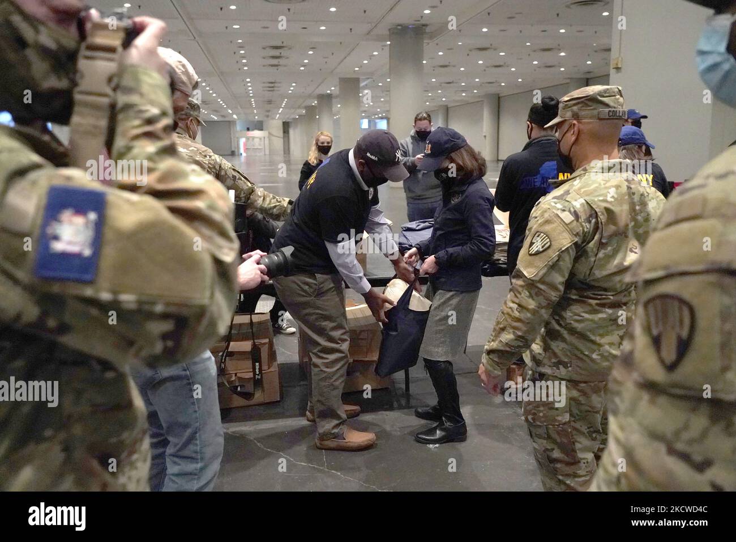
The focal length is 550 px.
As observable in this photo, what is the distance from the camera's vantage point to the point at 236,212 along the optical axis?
342cm

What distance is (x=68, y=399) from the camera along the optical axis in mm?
810

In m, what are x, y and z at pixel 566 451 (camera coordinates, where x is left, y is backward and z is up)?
(-0.71, -1.97, -0.64)

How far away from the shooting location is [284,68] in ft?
68.4

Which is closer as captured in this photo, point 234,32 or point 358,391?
point 358,391

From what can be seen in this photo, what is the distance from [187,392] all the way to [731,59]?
1603mm

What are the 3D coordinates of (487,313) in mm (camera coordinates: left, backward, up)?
(-1169, -5402, -419)

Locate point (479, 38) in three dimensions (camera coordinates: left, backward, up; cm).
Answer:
(-309, -1531, 646)

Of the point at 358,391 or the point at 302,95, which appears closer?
the point at 358,391

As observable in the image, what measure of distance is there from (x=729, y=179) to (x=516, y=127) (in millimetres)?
31840

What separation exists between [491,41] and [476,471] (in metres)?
15.3

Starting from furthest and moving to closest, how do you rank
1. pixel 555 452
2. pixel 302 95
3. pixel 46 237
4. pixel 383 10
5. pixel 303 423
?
1. pixel 302 95
2. pixel 383 10
3. pixel 303 423
4. pixel 555 452
5. pixel 46 237

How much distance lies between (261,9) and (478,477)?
11782 mm

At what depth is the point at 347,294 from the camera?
5.91 meters

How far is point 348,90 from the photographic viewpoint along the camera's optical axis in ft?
75.3

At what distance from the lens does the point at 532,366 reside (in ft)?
6.66

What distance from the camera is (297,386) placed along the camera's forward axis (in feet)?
13.1

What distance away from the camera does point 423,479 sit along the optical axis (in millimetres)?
2793

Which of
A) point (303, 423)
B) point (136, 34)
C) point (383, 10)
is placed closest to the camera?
point (136, 34)

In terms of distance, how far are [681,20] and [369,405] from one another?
4512 mm

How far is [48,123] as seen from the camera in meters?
0.80

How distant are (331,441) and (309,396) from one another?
52 centimetres

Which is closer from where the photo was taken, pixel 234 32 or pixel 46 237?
pixel 46 237
